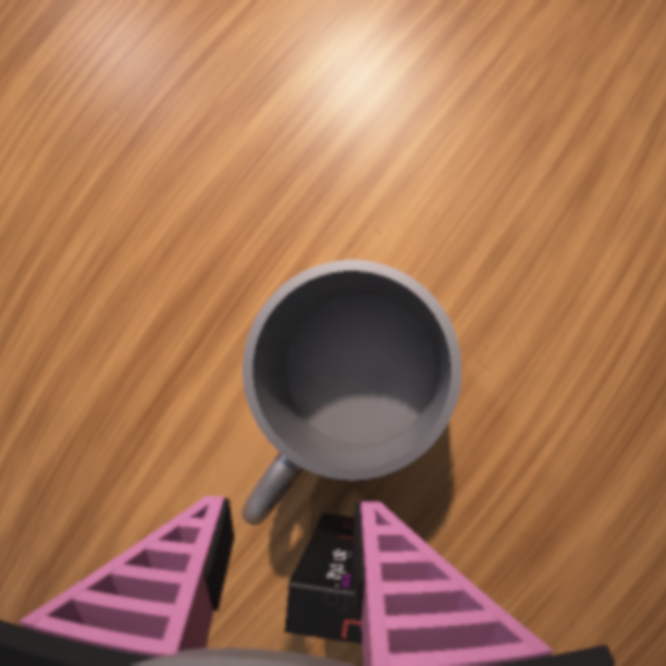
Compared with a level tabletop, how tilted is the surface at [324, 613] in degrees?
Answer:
0 deg.
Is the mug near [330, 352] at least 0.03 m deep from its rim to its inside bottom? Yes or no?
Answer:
Yes.
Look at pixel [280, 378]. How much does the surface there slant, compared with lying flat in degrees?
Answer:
88 deg.
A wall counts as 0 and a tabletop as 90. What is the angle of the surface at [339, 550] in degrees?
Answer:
0 deg.
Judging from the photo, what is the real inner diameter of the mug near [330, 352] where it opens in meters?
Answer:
0.07 m.
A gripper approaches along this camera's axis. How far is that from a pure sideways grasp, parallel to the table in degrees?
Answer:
82 deg.
